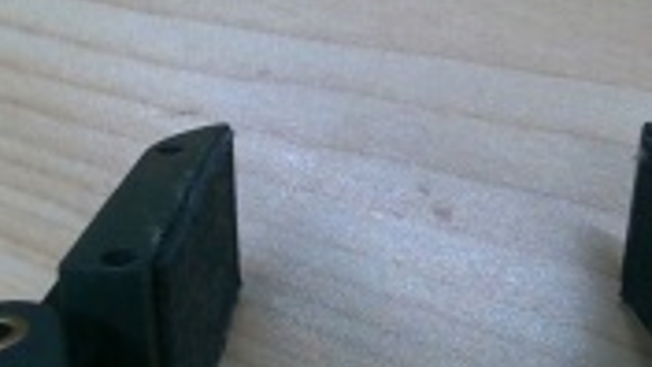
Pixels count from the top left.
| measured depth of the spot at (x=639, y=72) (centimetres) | 12.5 |
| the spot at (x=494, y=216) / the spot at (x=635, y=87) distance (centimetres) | 3.2 |
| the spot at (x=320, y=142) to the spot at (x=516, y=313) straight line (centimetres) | 3.9 |
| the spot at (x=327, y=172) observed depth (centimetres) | 12.1 |
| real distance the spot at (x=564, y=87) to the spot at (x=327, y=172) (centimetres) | 4.0 |
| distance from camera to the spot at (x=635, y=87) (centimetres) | 12.4 |
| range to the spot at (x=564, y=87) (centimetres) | 12.5 |
